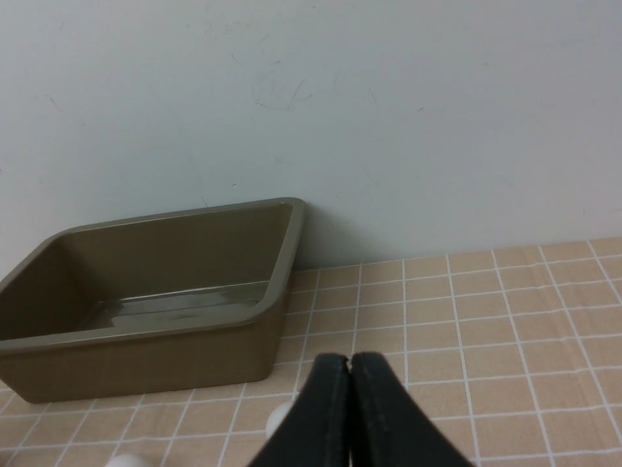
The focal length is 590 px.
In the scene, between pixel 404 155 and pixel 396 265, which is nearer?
pixel 404 155

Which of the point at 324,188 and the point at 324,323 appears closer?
the point at 324,323

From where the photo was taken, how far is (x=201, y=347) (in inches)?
19.16

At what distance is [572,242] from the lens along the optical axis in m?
0.615

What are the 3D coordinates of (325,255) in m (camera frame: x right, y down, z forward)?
(0.017, 0.025, 0.679)

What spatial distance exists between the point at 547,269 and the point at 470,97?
18.7cm

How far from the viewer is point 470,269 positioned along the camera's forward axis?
24.07 inches

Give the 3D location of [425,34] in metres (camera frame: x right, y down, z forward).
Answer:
(0.105, -0.182, 0.541)

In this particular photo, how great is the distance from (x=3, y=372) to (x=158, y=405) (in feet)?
0.452

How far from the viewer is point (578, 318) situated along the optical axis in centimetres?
50.8

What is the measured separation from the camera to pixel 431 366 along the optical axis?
1.617 ft

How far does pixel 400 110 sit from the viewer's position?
1.904ft

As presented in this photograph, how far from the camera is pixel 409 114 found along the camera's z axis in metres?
0.581

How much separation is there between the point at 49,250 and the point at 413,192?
0.405 m

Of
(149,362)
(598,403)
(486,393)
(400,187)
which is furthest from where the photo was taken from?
(400,187)

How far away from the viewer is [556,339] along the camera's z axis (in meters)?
0.491

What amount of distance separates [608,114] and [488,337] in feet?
0.797

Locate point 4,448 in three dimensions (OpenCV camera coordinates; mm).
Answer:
(-264, 186, 516)

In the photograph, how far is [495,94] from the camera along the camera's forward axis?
1.831ft

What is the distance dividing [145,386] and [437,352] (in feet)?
0.858

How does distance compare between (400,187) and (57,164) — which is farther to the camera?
(57,164)

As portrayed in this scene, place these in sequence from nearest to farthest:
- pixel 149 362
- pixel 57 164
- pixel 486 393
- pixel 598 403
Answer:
pixel 598 403 → pixel 486 393 → pixel 149 362 → pixel 57 164

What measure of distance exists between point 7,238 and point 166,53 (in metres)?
0.329
